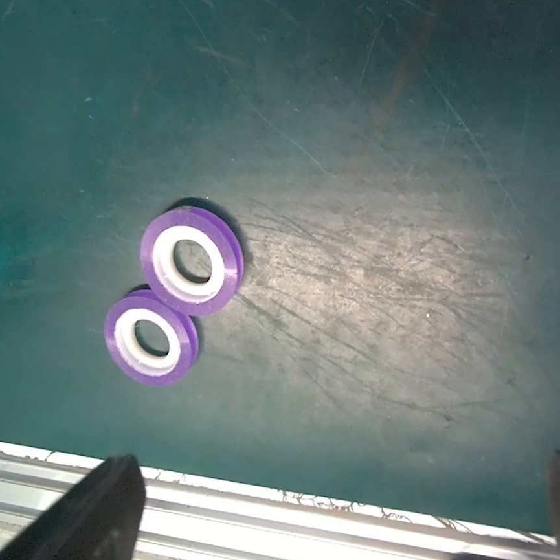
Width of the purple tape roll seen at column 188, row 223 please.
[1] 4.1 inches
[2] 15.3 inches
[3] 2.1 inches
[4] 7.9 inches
3
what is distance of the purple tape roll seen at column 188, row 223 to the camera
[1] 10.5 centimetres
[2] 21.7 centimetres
2
